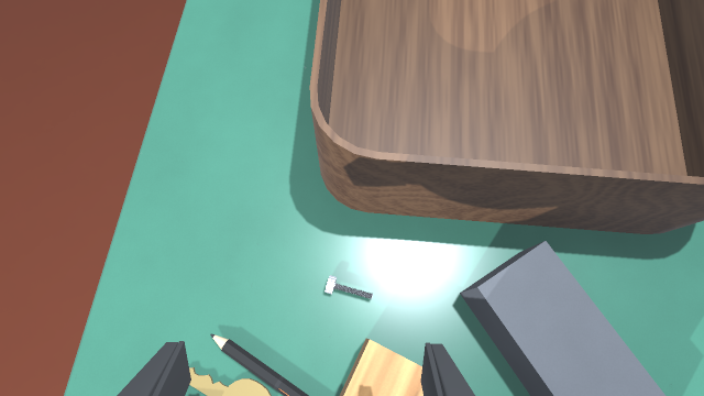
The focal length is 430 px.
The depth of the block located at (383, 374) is 19.4 centimeters.
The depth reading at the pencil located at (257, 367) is 21.8 centimeters.
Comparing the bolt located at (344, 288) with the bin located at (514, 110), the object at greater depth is the bin.
